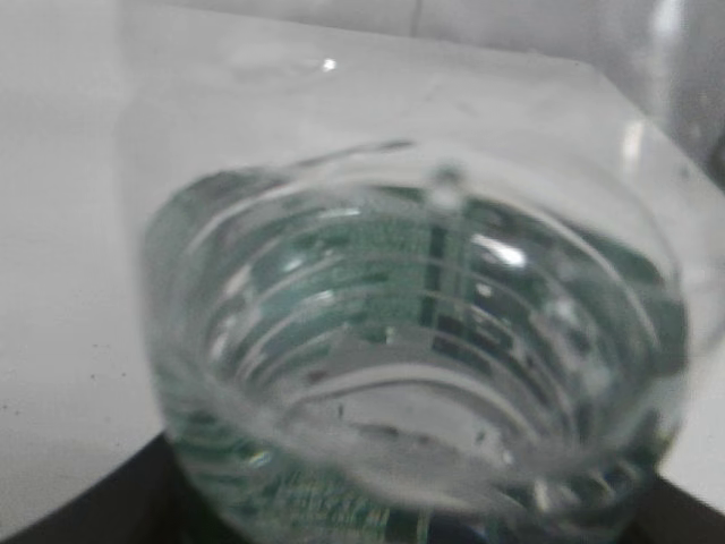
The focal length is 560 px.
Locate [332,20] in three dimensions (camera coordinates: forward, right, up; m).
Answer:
(0.620, -0.033, 0.257)

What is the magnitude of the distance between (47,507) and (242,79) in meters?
0.339

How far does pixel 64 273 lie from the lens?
20.2 cm

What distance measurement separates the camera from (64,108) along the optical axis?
1.060 feet

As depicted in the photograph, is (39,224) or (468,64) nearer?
(39,224)

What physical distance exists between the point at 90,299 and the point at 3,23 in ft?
1.238

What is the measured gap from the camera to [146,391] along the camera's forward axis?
16.4cm

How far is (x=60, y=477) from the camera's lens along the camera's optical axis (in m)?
0.137

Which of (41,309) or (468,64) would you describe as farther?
(468,64)

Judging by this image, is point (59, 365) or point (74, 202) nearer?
point (59, 365)

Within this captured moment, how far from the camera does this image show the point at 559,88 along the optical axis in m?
0.510

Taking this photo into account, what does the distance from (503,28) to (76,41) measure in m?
0.421

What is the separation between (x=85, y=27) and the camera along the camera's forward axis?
0.468 m

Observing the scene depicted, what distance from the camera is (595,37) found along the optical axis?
0.591 metres

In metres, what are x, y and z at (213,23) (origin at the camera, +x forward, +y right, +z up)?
(0.538, -0.143, 0.221)

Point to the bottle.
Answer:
(419, 353)

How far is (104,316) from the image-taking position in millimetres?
187

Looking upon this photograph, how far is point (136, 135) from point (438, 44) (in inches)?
15.23
